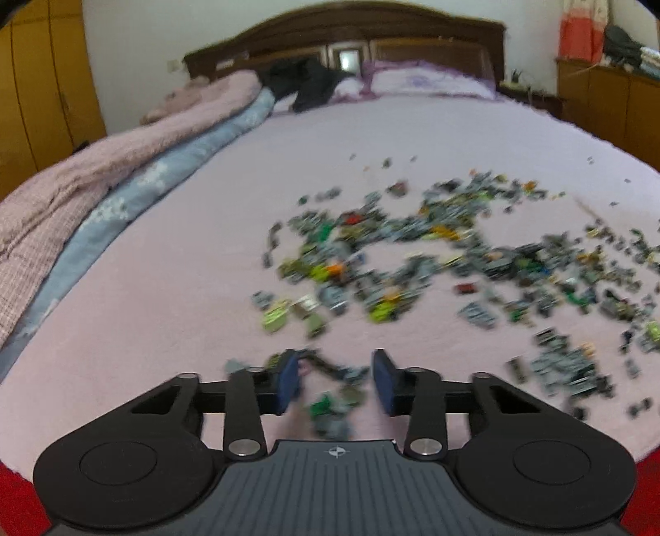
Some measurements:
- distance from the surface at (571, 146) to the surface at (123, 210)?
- 0.992 meters.
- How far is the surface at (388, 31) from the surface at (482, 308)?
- 1.997 meters.
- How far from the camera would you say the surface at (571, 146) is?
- 0.548 meters.
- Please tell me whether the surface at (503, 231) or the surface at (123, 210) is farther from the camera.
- The surface at (123, 210).
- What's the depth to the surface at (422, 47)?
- 1.430 meters.
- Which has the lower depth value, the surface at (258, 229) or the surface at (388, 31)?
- The surface at (258, 229).
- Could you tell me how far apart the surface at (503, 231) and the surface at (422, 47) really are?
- 1.831 meters.
